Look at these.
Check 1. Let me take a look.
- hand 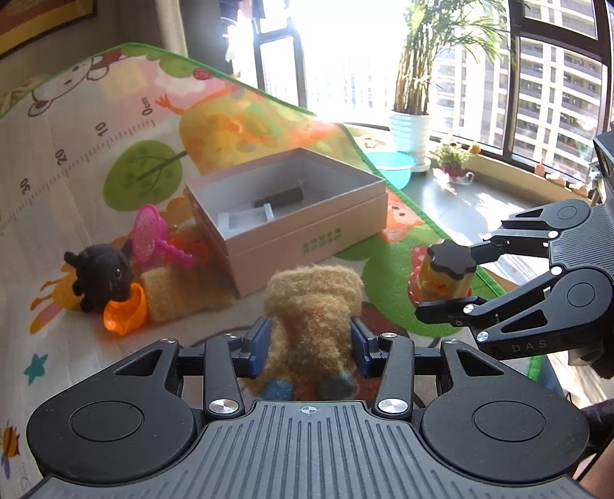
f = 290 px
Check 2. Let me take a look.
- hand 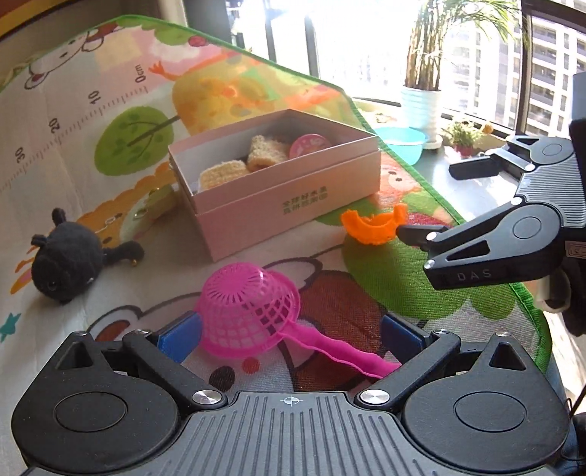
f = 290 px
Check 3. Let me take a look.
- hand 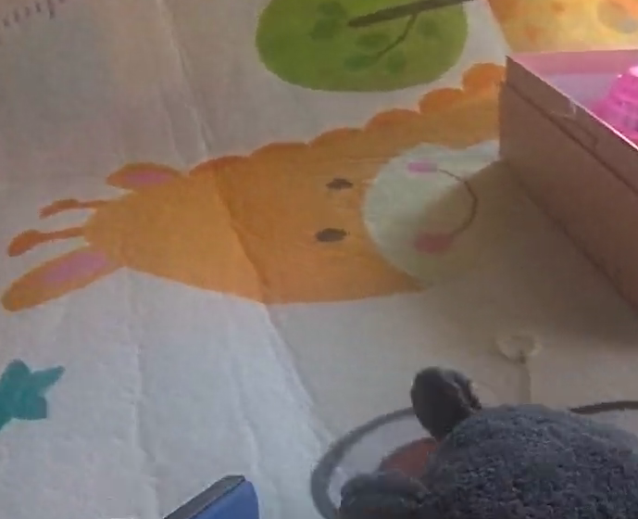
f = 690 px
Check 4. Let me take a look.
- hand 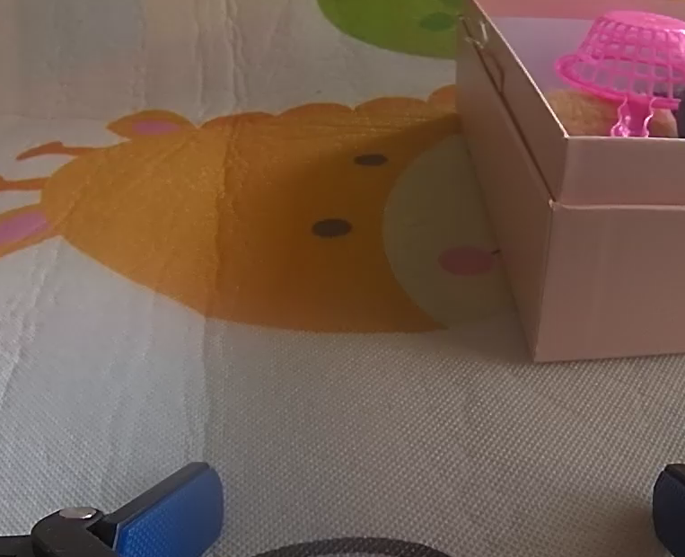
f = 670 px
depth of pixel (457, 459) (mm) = 167
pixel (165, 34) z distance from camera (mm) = 403
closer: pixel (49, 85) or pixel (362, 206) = pixel (362, 206)
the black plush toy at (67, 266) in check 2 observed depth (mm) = 202
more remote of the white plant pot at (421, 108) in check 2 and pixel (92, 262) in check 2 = white plant pot at (421, 108) in check 2
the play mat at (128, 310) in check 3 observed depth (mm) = 313
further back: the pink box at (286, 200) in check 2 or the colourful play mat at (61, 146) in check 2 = colourful play mat
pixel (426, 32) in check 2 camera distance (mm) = 1244
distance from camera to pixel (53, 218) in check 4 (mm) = 271
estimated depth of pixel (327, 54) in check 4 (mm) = 391
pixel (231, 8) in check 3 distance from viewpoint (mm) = 508
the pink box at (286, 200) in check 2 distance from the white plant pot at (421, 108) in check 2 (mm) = 1677
